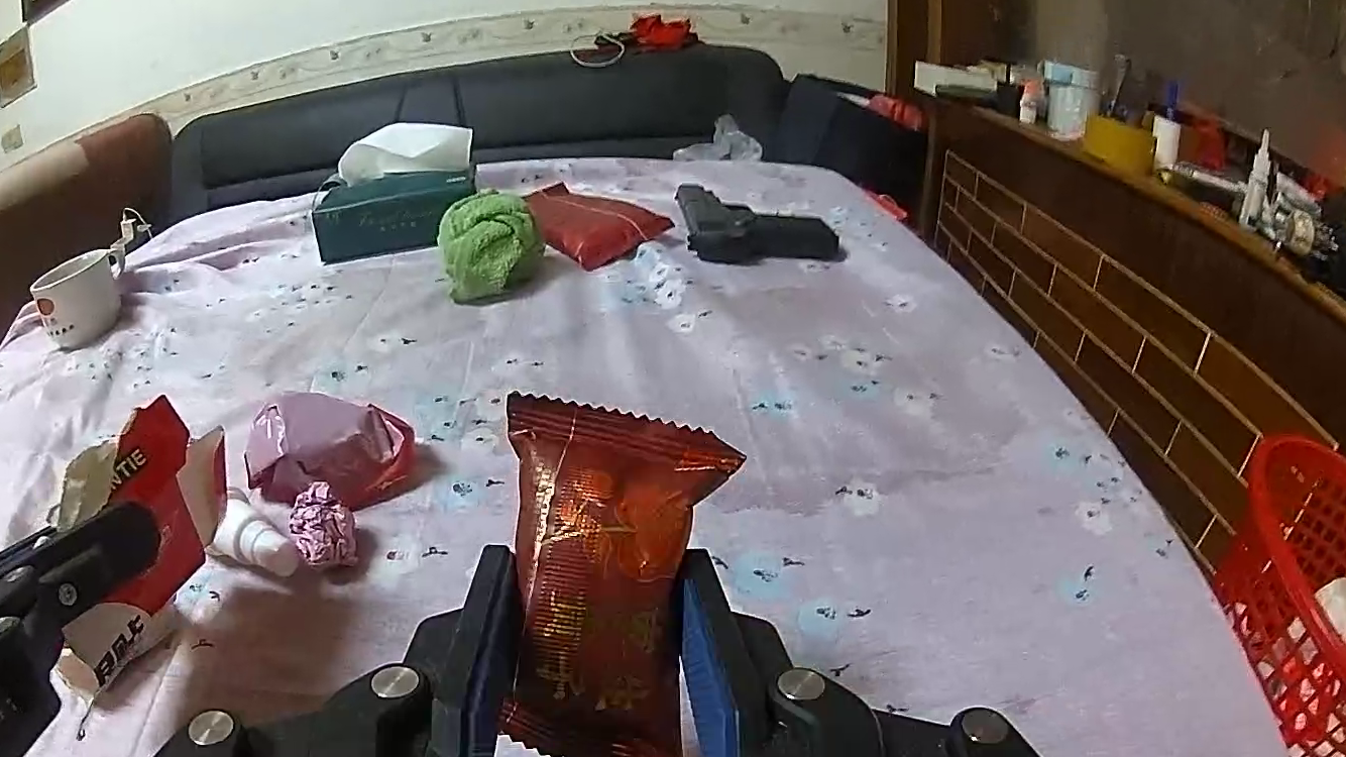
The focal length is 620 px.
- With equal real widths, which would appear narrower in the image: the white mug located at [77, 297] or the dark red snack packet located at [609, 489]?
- The white mug.
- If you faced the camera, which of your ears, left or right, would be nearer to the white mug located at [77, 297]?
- Right.
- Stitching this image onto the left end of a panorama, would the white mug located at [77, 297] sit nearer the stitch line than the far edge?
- No.
